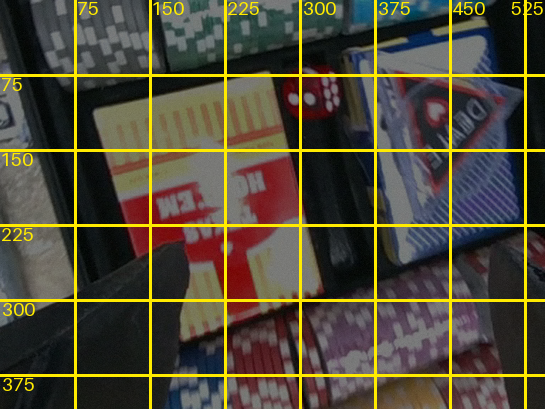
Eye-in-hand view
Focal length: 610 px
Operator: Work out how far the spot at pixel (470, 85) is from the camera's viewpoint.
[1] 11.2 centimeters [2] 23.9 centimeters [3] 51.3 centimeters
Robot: [2]
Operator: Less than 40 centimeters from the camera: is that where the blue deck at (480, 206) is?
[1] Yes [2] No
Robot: [1]
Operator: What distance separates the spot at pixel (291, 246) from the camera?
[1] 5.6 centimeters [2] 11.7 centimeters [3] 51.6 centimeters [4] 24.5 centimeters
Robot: [4]
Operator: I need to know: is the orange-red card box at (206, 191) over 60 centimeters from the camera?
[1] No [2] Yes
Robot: [1]
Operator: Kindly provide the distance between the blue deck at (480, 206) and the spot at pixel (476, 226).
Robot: 0.9 centimeters.
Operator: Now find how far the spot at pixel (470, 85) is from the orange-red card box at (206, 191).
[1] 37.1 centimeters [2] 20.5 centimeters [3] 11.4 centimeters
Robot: [3]
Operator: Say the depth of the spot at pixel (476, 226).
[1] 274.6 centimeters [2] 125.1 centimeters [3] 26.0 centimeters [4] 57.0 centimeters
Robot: [3]
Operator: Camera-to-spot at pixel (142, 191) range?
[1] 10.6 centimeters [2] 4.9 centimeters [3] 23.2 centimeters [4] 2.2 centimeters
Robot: [3]
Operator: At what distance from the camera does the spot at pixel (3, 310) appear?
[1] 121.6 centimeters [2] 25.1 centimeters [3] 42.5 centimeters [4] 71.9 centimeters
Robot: [2]
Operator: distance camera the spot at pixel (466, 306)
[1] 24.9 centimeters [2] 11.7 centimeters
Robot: [1]
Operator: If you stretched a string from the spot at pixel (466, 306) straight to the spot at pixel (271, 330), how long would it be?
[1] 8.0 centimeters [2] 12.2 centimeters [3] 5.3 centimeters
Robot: [1]
